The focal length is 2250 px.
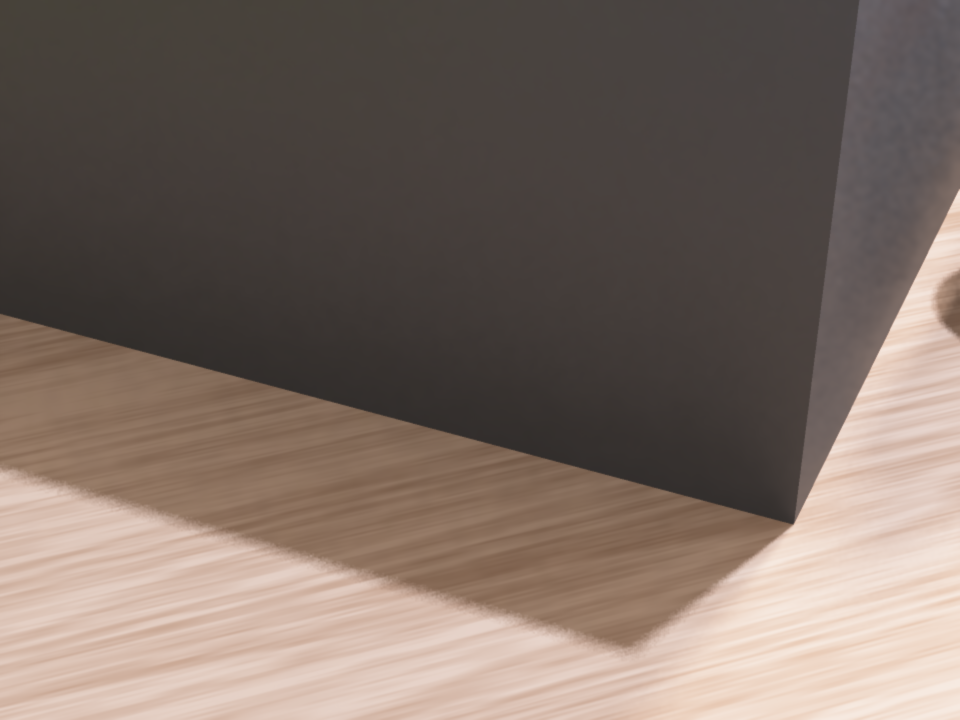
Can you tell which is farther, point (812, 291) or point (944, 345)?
point (944, 345)

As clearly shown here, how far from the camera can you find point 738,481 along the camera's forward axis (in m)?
0.735

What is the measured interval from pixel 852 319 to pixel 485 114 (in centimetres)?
14.5

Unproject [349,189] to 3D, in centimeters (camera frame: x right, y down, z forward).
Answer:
(-4.3, -5.6, 73.5)

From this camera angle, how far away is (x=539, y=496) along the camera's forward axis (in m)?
0.745

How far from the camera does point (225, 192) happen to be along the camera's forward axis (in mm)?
757

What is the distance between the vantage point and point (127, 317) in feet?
2.640

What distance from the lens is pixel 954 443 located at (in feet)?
2.539

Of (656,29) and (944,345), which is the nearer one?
(656,29)

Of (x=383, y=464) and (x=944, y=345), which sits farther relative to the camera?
(x=944, y=345)

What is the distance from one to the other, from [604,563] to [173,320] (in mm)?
185

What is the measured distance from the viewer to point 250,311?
78.0 cm

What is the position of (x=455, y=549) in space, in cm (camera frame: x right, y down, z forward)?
(-0.8, 6.1, 72.1)

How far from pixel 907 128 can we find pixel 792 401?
11.4cm

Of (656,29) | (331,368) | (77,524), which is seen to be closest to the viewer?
(656,29)

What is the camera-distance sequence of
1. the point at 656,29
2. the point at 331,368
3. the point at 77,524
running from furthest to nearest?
1. the point at 331,368
2. the point at 77,524
3. the point at 656,29

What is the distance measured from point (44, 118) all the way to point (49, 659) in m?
0.198

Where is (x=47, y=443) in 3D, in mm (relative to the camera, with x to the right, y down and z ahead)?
(-147, 28, 764)

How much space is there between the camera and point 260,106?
0.732m

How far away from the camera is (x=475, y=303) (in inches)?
29.11

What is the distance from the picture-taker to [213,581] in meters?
0.706

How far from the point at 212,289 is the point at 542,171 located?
142mm

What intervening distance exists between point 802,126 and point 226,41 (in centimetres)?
19.1
